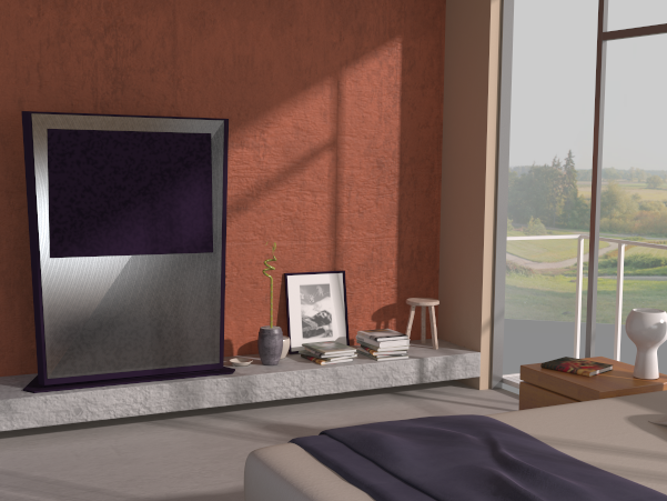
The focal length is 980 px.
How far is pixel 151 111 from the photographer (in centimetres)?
632

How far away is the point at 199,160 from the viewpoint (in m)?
6.07

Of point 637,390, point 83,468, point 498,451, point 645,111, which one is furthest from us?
point 645,111

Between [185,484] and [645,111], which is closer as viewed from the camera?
[185,484]

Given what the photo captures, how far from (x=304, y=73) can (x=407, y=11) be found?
0.94 meters

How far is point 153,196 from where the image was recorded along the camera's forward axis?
5.96m

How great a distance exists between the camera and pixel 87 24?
6099 mm

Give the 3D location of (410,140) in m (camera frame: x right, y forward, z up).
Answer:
(0.56, 7.17, 0.80)

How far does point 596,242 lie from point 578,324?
4.71ft

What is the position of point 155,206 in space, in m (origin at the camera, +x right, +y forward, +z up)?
(-1.06, 5.96, 0.27)

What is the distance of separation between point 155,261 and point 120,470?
1.32m

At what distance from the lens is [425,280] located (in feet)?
24.1

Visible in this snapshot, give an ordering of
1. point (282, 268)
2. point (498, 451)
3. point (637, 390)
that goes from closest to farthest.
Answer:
1. point (498, 451)
2. point (637, 390)
3. point (282, 268)

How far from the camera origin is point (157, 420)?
6.14m

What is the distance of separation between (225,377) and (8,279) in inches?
56.0

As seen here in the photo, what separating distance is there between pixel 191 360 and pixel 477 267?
6.99ft

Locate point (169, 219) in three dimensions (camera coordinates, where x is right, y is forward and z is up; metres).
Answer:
(-0.98, 6.00, 0.19)

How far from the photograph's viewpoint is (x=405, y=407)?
6.48 metres

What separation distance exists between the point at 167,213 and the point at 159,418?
1274 mm

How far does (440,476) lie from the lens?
329cm

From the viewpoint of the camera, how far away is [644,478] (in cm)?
335

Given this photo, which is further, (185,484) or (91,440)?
(91,440)

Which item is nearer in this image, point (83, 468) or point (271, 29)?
point (83, 468)
